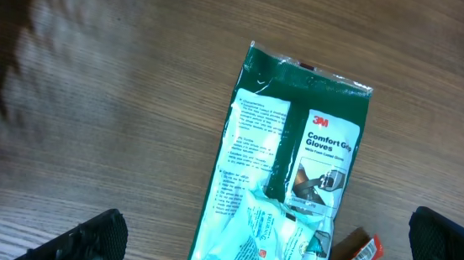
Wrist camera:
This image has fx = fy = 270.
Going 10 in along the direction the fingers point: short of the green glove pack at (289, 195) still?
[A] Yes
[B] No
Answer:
B
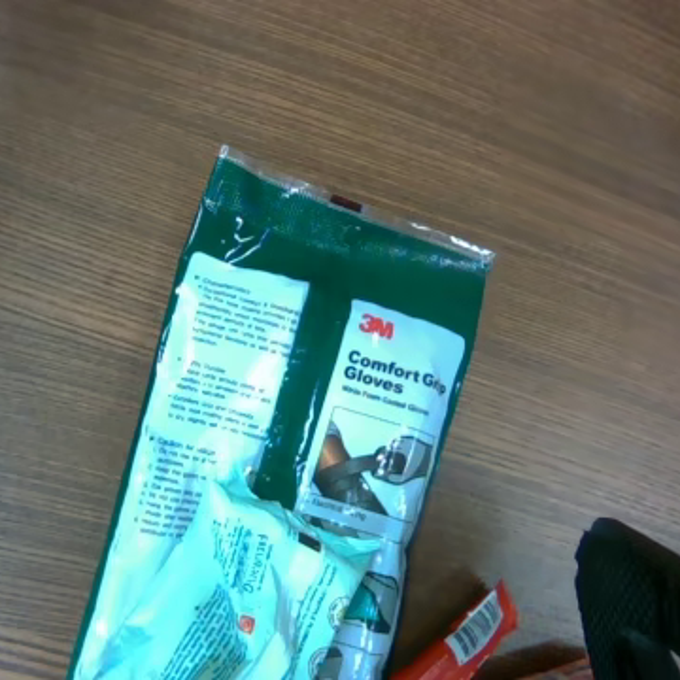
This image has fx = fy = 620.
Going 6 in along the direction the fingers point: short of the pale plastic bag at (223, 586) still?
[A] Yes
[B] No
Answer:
B
